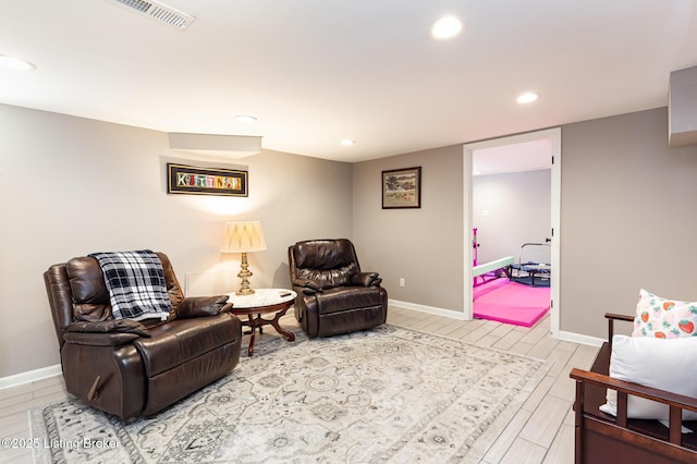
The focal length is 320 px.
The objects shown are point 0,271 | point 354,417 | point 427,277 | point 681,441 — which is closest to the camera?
point 681,441

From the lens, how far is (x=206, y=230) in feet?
12.2

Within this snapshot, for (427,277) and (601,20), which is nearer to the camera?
(601,20)

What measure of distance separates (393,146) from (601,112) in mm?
2165

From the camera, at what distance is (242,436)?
1.92 m

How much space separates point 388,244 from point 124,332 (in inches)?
142

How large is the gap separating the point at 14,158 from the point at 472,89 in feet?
12.0

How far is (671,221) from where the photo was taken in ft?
9.37

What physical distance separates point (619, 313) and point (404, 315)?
2.29 metres

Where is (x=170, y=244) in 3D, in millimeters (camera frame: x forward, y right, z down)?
(3438, -1898, 133)

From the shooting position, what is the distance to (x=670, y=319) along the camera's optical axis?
1.59m

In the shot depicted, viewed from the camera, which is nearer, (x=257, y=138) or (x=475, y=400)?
(x=475, y=400)

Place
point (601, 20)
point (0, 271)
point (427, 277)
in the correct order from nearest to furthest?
point (601, 20) < point (0, 271) < point (427, 277)

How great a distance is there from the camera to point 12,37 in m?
1.66

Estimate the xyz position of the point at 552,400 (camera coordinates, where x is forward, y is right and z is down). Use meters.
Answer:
(2.28, 1.44, 1.19)

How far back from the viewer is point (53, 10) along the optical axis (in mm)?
1453

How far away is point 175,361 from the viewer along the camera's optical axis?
2180 millimetres

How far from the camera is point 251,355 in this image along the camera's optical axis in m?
3.07

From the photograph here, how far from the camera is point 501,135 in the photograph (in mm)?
3744

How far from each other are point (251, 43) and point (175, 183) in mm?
2227

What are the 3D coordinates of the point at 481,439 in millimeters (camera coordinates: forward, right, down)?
(1878, 777, 1208)

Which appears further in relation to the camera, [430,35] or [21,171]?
[21,171]

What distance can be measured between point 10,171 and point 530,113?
4462mm
